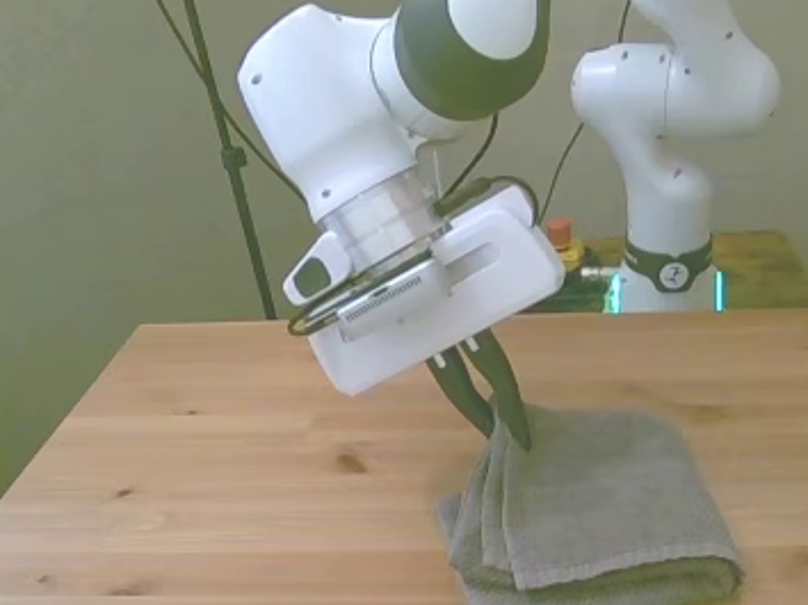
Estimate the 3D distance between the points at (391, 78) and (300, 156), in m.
0.082
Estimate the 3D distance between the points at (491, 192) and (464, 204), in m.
0.023
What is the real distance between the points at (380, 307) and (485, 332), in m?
0.081
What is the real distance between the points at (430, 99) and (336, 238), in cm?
11.8
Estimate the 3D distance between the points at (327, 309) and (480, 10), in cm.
23.9
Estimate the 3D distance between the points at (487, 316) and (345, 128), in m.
0.161
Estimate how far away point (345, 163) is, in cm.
61.3
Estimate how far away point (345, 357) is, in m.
0.687
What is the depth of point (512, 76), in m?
0.578
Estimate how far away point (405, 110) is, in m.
0.629
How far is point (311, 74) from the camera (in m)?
0.598
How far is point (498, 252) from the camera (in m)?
0.637
